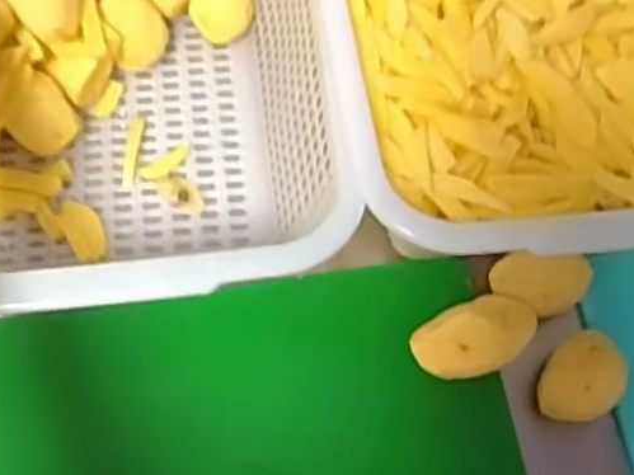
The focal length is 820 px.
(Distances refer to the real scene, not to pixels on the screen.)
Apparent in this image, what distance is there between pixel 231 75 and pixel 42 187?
0.561 ft

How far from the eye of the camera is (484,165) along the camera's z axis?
0.515 metres

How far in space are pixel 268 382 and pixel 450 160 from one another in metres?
0.193

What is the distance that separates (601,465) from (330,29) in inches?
13.47

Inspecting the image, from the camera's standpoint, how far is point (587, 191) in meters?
0.515

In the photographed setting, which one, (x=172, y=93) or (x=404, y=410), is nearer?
(x=404, y=410)

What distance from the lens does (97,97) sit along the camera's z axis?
0.619 meters

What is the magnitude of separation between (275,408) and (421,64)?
245 millimetres

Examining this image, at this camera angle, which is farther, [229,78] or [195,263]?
[229,78]

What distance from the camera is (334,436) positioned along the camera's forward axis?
545 mm

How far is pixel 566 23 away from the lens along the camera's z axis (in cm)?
54.6

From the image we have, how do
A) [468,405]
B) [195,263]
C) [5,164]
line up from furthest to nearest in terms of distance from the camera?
[5,164] → [468,405] → [195,263]

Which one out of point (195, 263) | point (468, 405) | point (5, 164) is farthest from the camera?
point (5, 164)

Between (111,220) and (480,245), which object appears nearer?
(480,245)

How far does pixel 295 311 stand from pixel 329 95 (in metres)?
0.155

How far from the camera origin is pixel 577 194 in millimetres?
510

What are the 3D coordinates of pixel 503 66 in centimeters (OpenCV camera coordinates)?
(11.8, -10.8, 52.7)

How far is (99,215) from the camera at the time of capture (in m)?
0.589

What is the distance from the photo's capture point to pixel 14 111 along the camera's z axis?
22.77 inches

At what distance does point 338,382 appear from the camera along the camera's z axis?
555 millimetres

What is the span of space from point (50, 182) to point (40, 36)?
104 mm

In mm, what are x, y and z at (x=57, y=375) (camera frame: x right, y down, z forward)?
(-175, 93, 549)

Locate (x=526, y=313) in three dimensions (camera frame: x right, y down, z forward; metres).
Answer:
(0.135, 0.049, 0.536)
